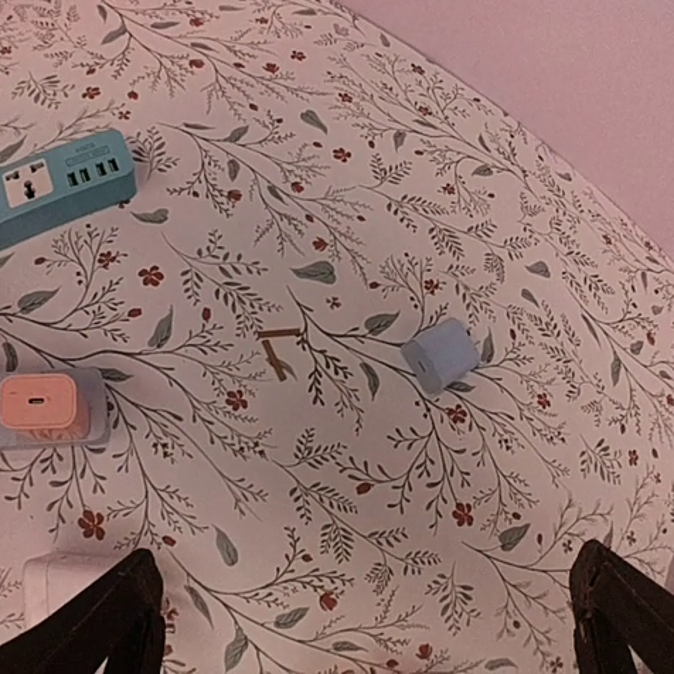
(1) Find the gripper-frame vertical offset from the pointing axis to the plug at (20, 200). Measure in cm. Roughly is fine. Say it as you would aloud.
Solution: Up by six centimetres.
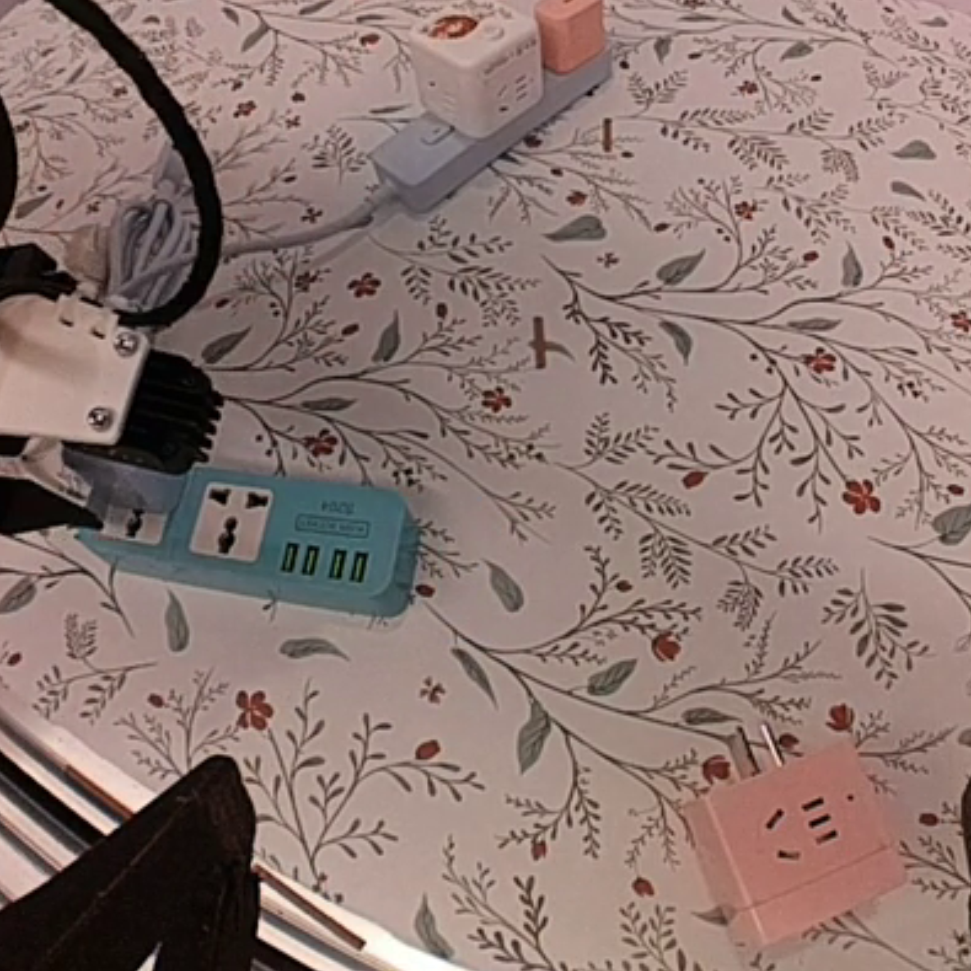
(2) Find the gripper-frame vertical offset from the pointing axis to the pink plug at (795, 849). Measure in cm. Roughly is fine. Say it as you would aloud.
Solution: Down by sixteen centimetres.
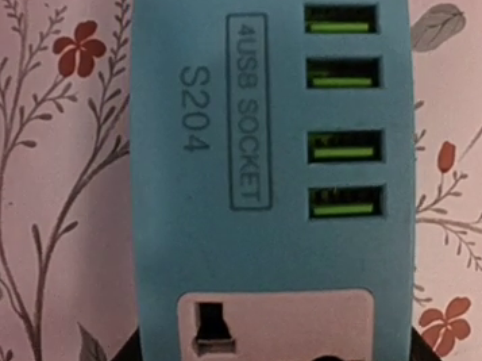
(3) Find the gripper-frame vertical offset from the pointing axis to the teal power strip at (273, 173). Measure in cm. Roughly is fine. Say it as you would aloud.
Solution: Up by five centimetres.
